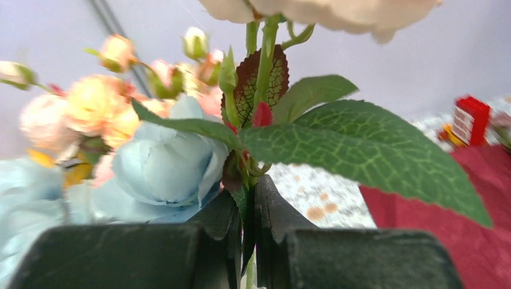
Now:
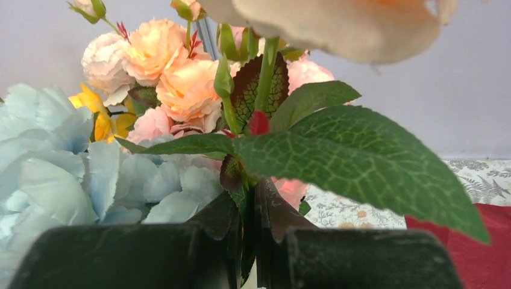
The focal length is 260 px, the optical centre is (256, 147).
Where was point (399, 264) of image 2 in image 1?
on the gripper
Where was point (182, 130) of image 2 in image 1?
hidden
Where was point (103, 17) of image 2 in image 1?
[34, 83]
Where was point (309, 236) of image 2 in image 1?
on the gripper
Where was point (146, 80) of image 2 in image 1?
[92, 132]
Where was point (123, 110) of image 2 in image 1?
[77, 162]
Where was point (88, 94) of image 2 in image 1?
[38, 156]
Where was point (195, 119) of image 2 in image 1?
hidden
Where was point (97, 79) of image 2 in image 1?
[42, 141]
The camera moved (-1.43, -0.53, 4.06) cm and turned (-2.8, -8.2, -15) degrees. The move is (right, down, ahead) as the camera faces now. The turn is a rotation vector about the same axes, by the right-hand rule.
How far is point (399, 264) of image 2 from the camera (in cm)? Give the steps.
Same point in image 1: it moves with the camera, so can't triangulate
Estimated depth ≈ 3.0 cm
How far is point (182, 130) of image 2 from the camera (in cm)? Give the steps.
Same point in image 1: hidden, so can't triangulate
Estimated depth ≈ 20.3 cm
